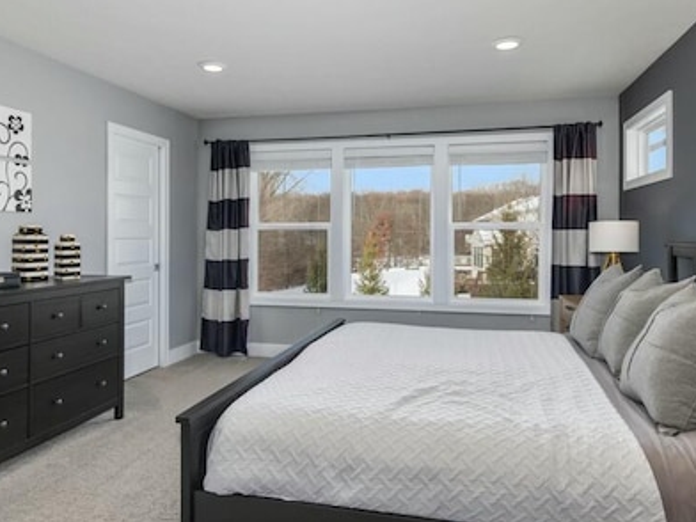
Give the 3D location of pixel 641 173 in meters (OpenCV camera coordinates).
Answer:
(2.28, -0.69, 4.15)

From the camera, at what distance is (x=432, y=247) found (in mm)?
5022

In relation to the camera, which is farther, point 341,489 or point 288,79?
point 288,79

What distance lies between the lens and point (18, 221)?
335 centimetres

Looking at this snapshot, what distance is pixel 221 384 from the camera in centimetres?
438

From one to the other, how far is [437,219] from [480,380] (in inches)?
115

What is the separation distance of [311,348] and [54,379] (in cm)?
154

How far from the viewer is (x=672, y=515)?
150 cm

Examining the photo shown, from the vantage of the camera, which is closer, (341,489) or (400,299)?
(341,489)

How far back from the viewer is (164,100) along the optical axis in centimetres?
463

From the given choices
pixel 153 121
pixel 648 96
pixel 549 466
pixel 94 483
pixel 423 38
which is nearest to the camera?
pixel 549 466

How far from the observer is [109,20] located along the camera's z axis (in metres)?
2.89

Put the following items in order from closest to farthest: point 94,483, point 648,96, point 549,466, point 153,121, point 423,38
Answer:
point 549,466, point 94,483, point 423,38, point 648,96, point 153,121

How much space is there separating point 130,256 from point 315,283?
1.77 meters

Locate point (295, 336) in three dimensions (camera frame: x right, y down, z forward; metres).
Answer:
(-0.53, 0.74, 5.35)

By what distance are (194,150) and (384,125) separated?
197 centimetres

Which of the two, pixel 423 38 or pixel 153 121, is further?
pixel 153 121

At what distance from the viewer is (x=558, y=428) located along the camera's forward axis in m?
1.69

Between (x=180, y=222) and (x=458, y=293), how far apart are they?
9.07ft

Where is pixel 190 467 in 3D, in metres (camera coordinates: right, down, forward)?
(-0.51, 0.67, 1.76)

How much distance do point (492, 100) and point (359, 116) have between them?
4.06 feet

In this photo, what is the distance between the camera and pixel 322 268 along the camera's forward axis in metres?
5.34

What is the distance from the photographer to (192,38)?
3.15m
